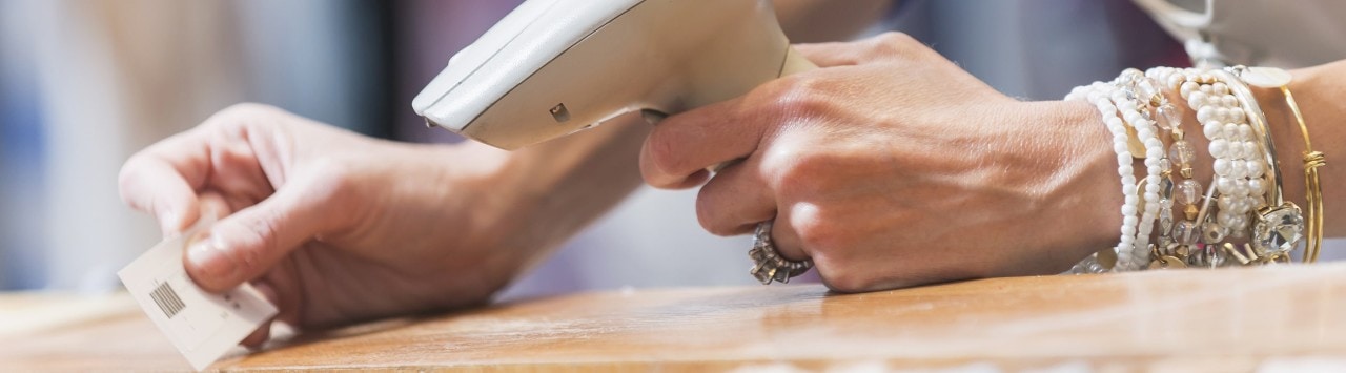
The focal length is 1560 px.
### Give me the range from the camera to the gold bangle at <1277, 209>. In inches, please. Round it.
Roughly 19 inches.

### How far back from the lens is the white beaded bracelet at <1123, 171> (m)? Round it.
Roughly 0.48 meters.

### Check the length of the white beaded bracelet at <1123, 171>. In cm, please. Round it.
It's 6 centimeters long.

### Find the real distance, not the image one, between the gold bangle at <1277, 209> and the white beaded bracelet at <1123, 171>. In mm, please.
My estimate is 49 millimeters.

